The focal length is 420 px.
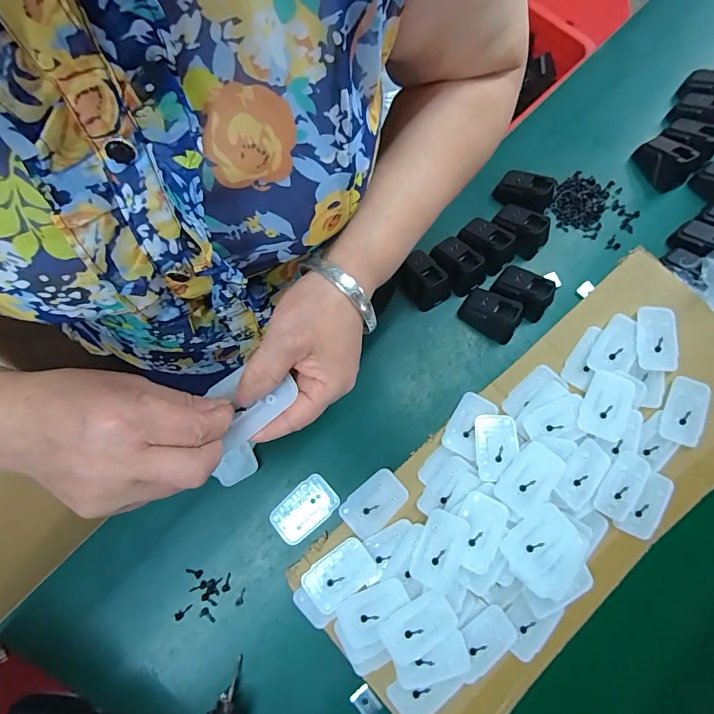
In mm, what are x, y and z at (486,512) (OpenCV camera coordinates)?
(128, 154, 406)

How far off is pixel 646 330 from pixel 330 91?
0.414m

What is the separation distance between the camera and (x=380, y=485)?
0.446m

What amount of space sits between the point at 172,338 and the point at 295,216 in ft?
0.493

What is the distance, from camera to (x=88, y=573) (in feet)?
1.432

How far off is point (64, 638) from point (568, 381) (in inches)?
23.09

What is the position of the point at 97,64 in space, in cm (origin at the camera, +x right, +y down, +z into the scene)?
(-9.5, -10.7, 16.2)

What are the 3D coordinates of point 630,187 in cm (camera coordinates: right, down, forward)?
(35.9, -22.2, 54.9)

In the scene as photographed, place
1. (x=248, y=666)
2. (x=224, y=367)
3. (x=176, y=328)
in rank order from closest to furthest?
(x=176, y=328) < (x=224, y=367) < (x=248, y=666)

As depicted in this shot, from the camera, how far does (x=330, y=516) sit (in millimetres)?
440

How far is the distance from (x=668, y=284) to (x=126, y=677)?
0.697m

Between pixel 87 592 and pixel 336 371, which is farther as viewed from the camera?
pixel 87 592

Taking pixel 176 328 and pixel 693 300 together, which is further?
pixel 693 300

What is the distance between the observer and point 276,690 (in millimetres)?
401

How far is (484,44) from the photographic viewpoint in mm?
251

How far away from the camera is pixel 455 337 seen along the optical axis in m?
0.499

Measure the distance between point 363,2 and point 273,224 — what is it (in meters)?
0.102

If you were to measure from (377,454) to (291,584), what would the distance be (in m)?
0.158

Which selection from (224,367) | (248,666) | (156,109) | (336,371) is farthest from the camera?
(248,666)

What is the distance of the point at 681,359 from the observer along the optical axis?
0.437 metres

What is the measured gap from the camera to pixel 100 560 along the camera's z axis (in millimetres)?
440

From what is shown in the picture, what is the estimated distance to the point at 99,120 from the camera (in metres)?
0.177

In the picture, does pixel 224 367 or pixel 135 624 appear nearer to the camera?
pixel 224 367
